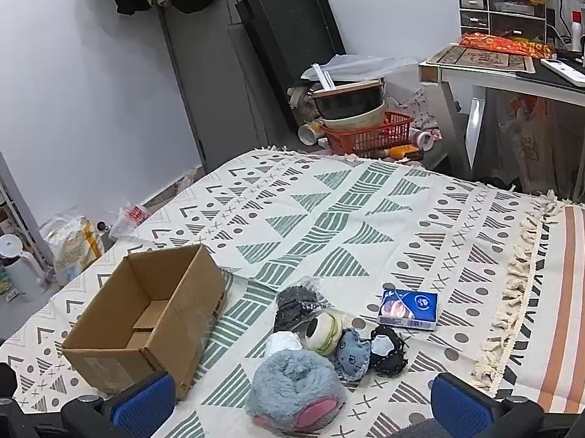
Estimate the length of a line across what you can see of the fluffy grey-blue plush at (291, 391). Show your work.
True span ≈ 10.0 cm
Endpoints: (252, 378), (341, 408)
Span in the image = √((341 − 252)² + (408 − 378)²) = 94 px
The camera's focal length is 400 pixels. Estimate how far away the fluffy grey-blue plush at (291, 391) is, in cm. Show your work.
Distance from the camera = focal length × true span ÷ span in the image = 400 × 10.0 ÷ 94 = 42.6 cm
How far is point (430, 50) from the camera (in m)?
1.00
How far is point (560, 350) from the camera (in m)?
0.39
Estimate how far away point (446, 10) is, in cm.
88.4
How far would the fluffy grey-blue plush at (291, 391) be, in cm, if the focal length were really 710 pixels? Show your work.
Distance from the camera = focal length × true span ÷ span in the image = 710 × 10.0 ÷ 94 = 75.5 cm
